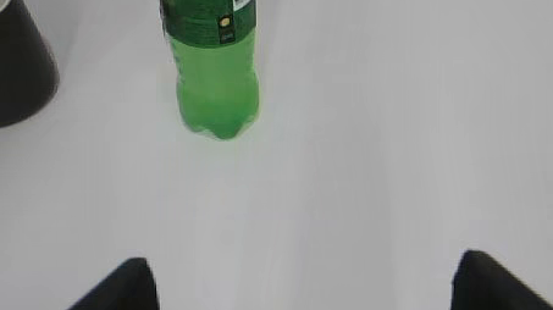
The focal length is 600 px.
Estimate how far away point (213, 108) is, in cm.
41.6
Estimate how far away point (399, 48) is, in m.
0.504
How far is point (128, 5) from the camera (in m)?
0.523
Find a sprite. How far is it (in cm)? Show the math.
Position in the image: (205, 23)
Opposite edges: (162, 24), (255, 21)
Span in pixels = √((255 - 162)² + (24 - 21)²) = 93 px
Physical span ≈ 5.7 cm
Distance = focal length · physical span / span in pixels = 600 · 5.7 / 93 = 36.8 cm
